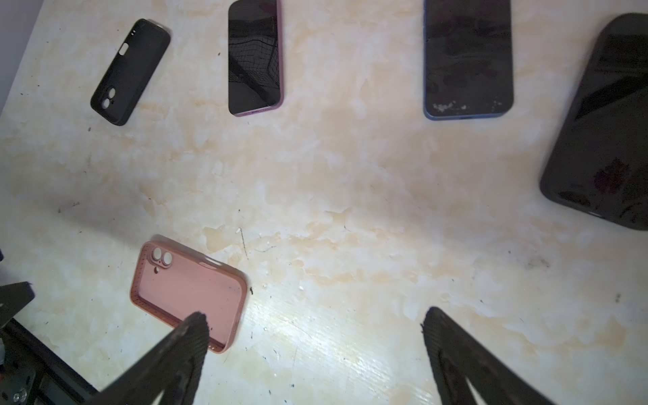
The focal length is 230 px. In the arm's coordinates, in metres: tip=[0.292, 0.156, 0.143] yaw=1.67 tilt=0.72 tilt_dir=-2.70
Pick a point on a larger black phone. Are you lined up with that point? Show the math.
Larger black phone: at (577, 173)
Where the gripper would land if lowered straight down: (350, 276)
Offset right in the image ≈ 0.179 m
Offset up in the image ≈ 0.079 m
Image right, in the arm's axes = (cos(yaw), sin(yaw)) = (cos(1.67), sin(1.67)) = (-0.099, 0.995)
Image up, in the arm's axes = (-sin(yaw), cos(yaw)) = (-0.995, -0.099)
Move = offset right × image right + offset up × image up = 0.179 × (-0.099, 0.995) + 0.079 × (-0.995, -0.099) = (-0.096, 0.170) m
New position = tip + move = (0.292, 0.156) + (-0.096, 0.170) = (0.196, 0.326) m
Length of the move = √((-0.096)² + 0.170²) = 0.195 m
Lined up (within 0.02 m)? 0.195 ≥ 0.02, so no
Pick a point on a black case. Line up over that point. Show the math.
Black case: at (131, 69)
Where the gripper would land if lowered straight down: (350, 276)
Offset right in the image ≈ -0.317 m
Offset up in the image ≈ 0.269 m
Image right, in the arm's axes = (cos(yaw), sin(yaw)) = (cos(1.67), sin(1.67)) = (-0.099, 0.995)
Image up, in the arm's axes = (-sin(yaw), cos(yaw)) = (-0.995, -0.099)
Move = offset right × image right + offset up × image up = -0.317 × (-0.099, 0.995) + 0.269 × (-0.995, -0.099) = (-0.236, -0.342) m
New position = tip + move = (0.292, 0.156) + (-0.236, -0.342) = (0.056, -0.186) m
Length of the move = √((-0.236)² + (-0.342)²) = 0.416 m
Lined up before the move (within 0.02 m)? 0.416 ≥ 0.02, so no
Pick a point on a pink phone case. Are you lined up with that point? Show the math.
Pink phone case: at (183, 287)
Where the gripper would land if lowered straight down: (350, 276)
Offset right in the image ≈ -0.197 m
Offset up in the image ≈ -0.020 m
Image right, in the arm's axes = (cos(yaw), sin(yaw)) = (cos(1.67), sin(1.67)) = (-0.099, 0.995)
Image up, in the arm's axes = (-sin(yaw), cos(yaw)) = (-0.995, -0.099)
Move = offset right × image right + offset up × image up = -0.197 × (-0.099, 0.995) + (-0.020) × (-0.995, -0.099) = (0.039, -0.194) m
New position = tip + move = (0.292, 0.156) + (0.039, -0.194) = (0.331, -0.038) m
Length of the move = √(0.039² + (-0.194)²) = 0.198 m
Lined up (within 0.02 m)? 0.198 ≥ 0.02, so no
